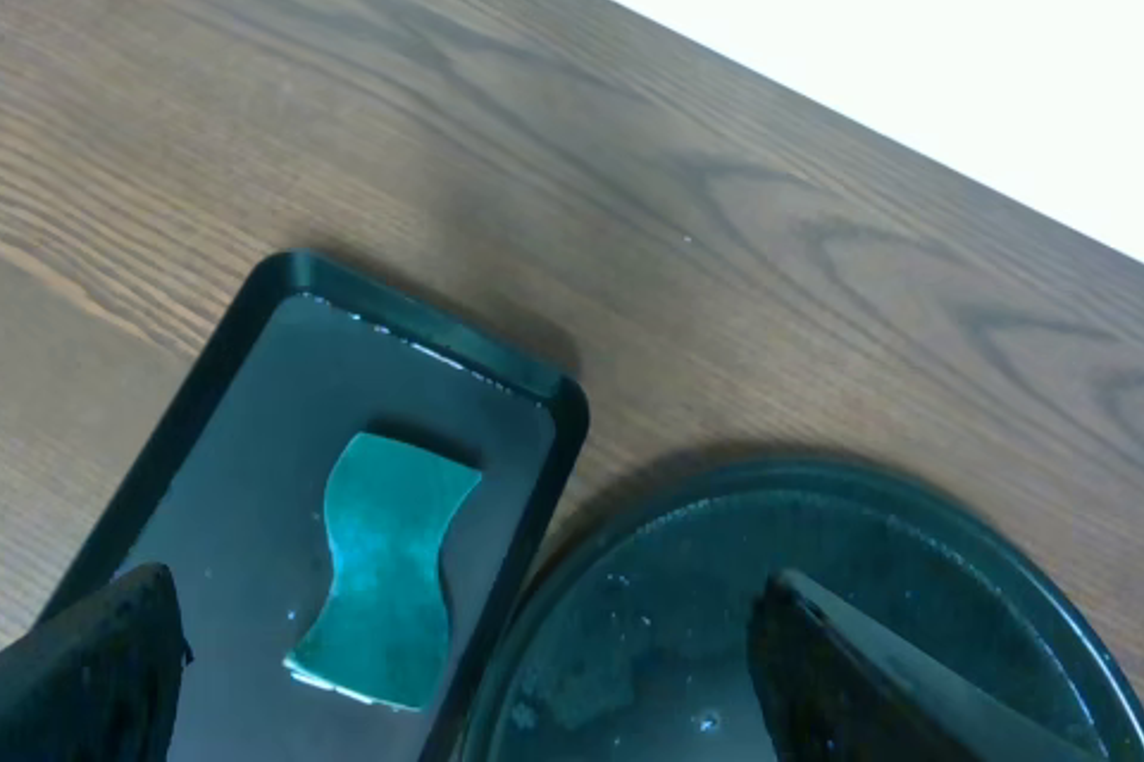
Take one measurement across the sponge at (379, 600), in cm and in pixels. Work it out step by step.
True size ≈ 11.7 cm
Edges: (356, 699), (416, 449)
Apparent size = √((416 - 356)² + (699 - 449)²) = 257 px
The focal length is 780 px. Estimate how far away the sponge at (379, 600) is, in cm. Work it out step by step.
Distance from the camera = focal length × true size / apparent size = 780 × 11.7 / 257 = 35.5 cm
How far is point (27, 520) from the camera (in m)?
0.38
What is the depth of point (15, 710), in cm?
6.2
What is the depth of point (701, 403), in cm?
44.3
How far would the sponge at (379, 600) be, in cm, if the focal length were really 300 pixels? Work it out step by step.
Distance from the camera = focal length × true size / apparent size = 300 × 11.7 / 257 = 13.7 cm
